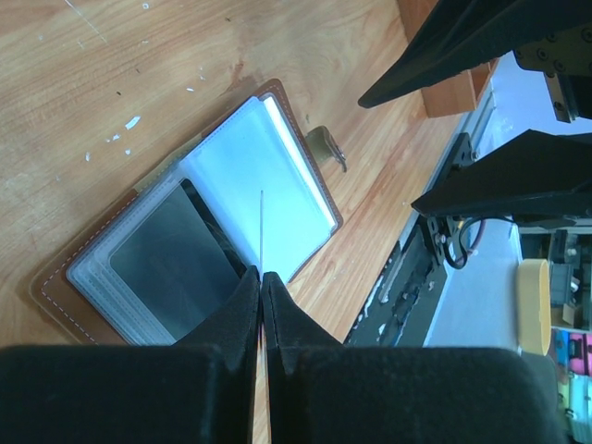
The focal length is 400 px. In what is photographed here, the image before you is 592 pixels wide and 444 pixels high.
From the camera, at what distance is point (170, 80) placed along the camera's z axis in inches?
7.29

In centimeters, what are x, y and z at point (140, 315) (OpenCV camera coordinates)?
(-6.2, 3.7, 15.4)

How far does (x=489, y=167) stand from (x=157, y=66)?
17.6 cm

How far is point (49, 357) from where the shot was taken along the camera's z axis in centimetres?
3.1

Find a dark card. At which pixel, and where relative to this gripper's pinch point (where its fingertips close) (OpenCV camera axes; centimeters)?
[168, 253], offset (-4.2, -0.7, 1.7)

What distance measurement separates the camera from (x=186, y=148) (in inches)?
7.53

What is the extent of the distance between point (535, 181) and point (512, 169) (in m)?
0.01

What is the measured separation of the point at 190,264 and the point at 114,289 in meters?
0.04

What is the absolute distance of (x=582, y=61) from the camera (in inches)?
6.84

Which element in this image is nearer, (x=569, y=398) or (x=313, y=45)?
(x=313, y=45)

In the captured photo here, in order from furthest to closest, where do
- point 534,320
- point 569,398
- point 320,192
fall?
point 569,398
point 534,320
point 320,192

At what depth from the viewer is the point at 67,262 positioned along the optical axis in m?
0.14

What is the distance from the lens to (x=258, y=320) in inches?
3.78

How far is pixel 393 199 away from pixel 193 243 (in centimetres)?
24.7

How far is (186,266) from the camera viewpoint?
6.83 inches

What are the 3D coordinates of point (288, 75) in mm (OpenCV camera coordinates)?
(-6, -94, 257)

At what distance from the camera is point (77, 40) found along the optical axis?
0.493ft

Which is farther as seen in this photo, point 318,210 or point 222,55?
point 318,210
